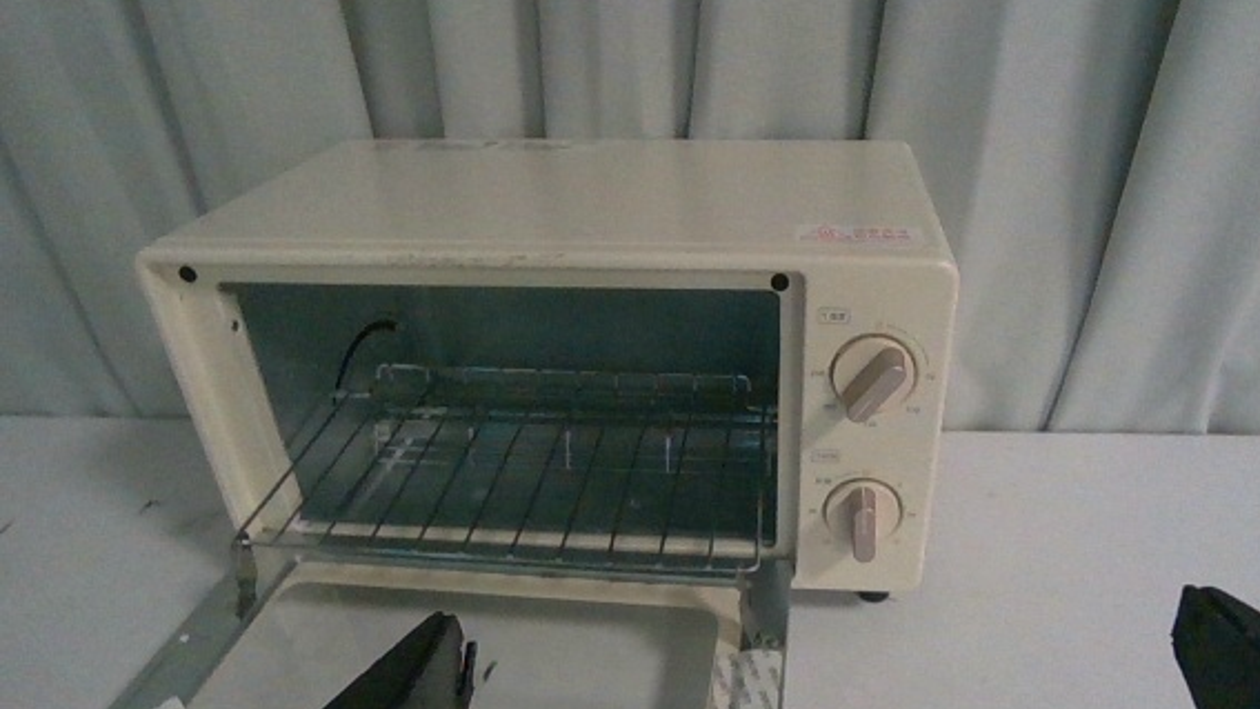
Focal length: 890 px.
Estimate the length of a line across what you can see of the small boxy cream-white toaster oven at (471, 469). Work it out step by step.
Actual size ≈ 35.2 cm
Opposite edges: (200, 437), (925, 525)
Size in the image = √((925 - 200)² + (525 - 437)²) = 730 px
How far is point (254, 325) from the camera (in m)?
0.404
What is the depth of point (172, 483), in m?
0.581
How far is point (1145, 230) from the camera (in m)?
0.529
